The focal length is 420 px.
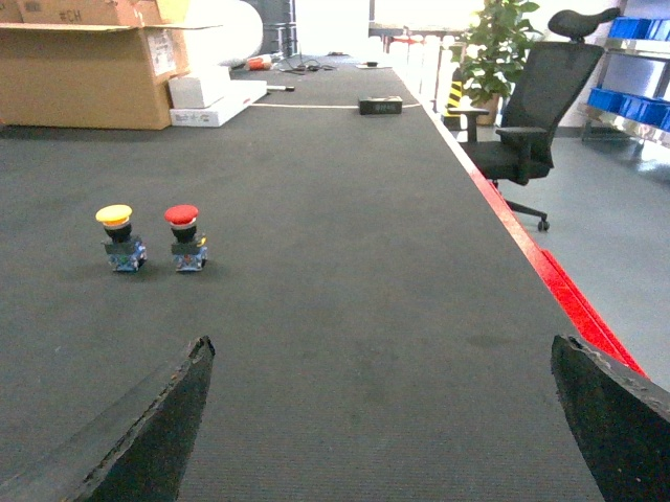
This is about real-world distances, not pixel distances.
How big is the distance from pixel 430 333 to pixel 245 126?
3.107ft

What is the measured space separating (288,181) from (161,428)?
0.77 m

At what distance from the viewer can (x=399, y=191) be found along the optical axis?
783mm

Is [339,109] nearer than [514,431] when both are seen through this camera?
No

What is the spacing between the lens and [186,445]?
8.7 cm

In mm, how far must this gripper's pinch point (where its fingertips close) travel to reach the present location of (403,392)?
285

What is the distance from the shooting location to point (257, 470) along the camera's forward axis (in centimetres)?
30.6

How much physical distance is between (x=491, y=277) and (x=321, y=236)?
0.24m

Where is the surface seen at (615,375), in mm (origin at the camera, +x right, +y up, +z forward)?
(53, -22, 81)

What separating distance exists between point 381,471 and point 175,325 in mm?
257

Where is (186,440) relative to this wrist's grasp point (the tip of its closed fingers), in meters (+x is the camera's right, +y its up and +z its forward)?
(-0.041, -0.015, -0.013)

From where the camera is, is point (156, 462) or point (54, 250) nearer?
point (156, 462)

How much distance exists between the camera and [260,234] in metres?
0.62

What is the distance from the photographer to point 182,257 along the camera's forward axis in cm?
51.8

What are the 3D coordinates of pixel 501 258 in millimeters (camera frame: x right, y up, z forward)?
(219, 2, 574)

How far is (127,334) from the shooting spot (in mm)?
427

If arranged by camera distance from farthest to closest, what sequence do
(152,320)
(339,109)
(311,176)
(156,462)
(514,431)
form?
(339,109), (311,176), (152,320), (514,431), (156,462)

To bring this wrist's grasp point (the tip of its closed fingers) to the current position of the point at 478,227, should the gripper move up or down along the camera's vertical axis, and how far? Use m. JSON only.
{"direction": "up", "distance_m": 0.074}

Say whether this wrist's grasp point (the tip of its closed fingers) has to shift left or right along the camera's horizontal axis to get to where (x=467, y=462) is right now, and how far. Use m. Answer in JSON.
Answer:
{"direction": "right", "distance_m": 0.085}

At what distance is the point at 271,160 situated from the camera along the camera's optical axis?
36.46 inches

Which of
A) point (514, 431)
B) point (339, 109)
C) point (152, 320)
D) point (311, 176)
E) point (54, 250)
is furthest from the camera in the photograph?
point (339, 109)

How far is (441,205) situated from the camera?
0.73 meters

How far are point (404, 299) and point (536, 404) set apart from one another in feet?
0.58

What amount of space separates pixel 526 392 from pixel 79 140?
3.720 feet

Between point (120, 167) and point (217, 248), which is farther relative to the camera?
point (120, 167)

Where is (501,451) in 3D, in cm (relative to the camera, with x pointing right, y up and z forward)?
(12.3, -14.6, 32.0)

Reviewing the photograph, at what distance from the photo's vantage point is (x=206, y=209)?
70.4cm
